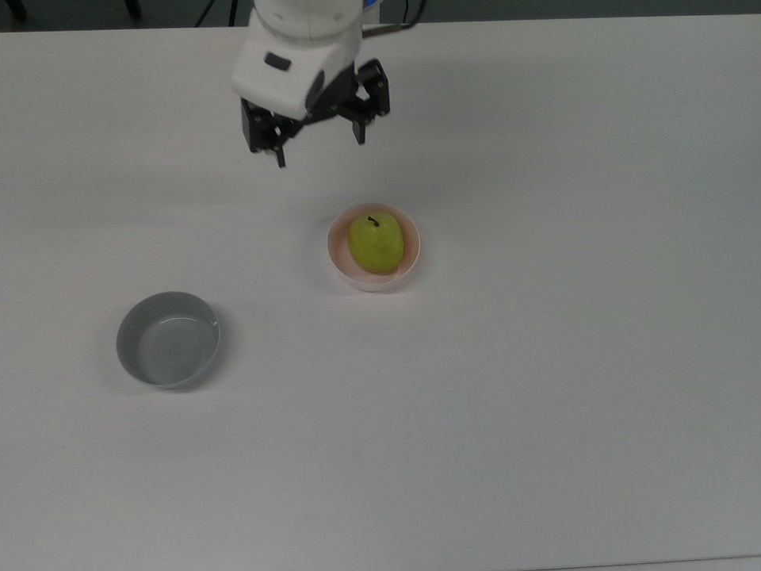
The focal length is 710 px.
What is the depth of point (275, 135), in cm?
70.5
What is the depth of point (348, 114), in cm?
70.4
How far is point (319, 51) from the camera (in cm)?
55.8
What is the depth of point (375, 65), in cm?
68.7
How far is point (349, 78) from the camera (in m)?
0.639
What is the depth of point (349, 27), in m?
0.563
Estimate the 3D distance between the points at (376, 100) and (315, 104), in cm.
9.2
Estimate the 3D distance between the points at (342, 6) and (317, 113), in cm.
16.3
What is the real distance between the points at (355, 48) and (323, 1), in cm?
7.6
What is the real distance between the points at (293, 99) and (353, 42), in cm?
7.7
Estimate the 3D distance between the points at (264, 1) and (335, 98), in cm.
12.1
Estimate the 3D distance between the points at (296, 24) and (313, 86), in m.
0.049
